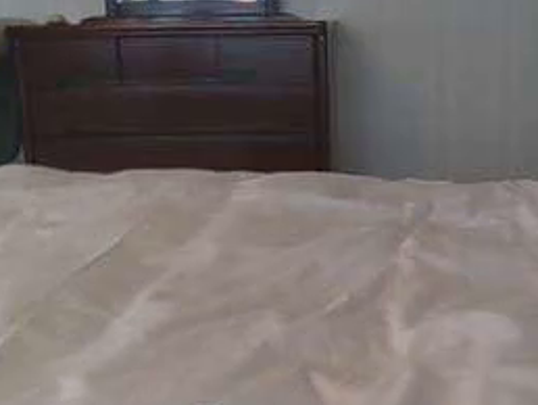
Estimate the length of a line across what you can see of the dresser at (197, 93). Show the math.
Actual span ~ 113.0 cm
Endpoints: (21, 93), (328, 93)
Apparent span = 328 - 21 = 307 px
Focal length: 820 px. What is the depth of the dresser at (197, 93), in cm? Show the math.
Depth = focal length * actual span / apparent span = 820 * 113.0 / 307 = 301.8 cm
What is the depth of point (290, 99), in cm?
298.5
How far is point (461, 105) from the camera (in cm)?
346.8
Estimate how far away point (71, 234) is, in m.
1.119
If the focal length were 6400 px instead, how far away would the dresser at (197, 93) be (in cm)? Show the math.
Depth = focal length * actual span / apparent span = 6400 * 113.0 / 307 = 2355.7 cm
